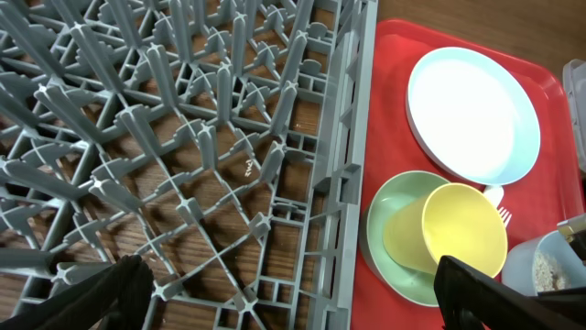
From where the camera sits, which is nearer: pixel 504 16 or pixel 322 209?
pixel 322 209

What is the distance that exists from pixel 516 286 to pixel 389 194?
15.3 cm

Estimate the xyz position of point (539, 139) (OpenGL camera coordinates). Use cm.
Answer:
(30.4, 3.3, -36.3)

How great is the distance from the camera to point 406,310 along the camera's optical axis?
288 mm

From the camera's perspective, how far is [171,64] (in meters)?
0.30

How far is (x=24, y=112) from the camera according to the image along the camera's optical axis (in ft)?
0.78

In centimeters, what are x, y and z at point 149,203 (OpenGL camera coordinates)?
(-13.0, -3.3, -26.7)

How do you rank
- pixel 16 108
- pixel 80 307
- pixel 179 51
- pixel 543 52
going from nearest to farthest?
1. pixel 80 307
2. pixel 16 108
3. pixel 179 51
4. pixel 543 52

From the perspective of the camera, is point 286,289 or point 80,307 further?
point 286,289

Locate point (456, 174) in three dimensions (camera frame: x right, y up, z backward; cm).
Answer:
(18.3, -0.9, -33.2)

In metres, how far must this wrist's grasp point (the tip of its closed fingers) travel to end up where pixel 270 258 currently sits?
0.19

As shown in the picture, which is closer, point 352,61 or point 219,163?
point 352,61

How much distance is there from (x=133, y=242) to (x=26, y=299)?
7.6 cm

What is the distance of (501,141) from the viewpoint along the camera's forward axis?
37.5cm

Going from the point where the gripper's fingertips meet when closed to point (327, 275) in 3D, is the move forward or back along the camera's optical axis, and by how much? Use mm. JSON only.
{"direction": "forward", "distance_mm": 119}

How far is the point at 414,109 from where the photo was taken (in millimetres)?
352

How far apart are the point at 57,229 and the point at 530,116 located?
0.53m

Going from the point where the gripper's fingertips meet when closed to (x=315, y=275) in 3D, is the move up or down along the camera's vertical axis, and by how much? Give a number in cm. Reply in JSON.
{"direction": "down", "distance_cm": 6.0}

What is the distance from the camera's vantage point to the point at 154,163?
279 millimetres

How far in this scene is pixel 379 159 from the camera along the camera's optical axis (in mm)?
332

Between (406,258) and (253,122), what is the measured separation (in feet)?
0.63

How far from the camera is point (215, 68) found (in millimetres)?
310

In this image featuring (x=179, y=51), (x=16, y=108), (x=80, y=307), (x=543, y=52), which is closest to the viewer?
(x=80, y=307)

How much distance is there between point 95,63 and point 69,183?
0.322 feet

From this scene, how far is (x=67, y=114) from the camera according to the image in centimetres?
21.3

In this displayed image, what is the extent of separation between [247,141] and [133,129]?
3.72 inches

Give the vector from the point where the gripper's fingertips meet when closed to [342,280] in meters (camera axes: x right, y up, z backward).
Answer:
(0.032, -0.038, -0.090)
